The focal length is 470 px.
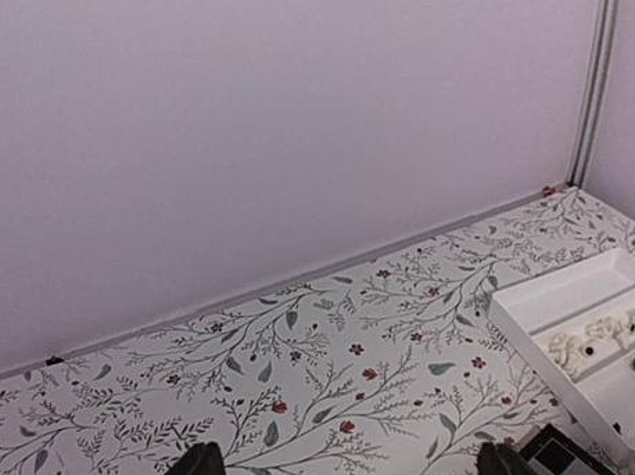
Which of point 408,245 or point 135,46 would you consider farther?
point 408,245

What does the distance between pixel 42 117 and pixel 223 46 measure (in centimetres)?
20.3

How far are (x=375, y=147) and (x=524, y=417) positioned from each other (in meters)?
0.39

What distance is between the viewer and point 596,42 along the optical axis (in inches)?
28.72

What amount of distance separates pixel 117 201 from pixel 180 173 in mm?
79

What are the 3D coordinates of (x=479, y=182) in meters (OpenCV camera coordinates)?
(0.273, -0.094, 0.765)

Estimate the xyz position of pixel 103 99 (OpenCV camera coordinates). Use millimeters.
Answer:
(-219, -139, 435)

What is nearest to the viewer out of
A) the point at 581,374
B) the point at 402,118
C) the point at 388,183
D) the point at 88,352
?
the point at 581,374

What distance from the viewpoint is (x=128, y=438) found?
436mm

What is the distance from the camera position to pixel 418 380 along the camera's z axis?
494mm

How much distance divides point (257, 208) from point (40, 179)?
0.26 m

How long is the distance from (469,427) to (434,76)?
0.45 meters

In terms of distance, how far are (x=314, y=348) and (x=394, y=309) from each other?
4.68 inches

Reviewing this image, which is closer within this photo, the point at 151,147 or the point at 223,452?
the point at 223,452

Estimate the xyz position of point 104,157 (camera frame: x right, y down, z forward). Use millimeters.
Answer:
(-227, -84, 465)

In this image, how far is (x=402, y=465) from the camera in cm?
40.8

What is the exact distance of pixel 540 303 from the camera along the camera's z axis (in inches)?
22.73

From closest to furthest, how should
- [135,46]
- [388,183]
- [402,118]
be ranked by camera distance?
1. [135,46]
2. [402,118]
3. [388,183]

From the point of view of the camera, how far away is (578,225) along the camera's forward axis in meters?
0.73

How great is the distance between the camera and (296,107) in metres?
0.54

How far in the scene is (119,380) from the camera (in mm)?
502

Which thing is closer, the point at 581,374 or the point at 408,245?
the point at 581,374

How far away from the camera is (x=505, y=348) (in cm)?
52.1
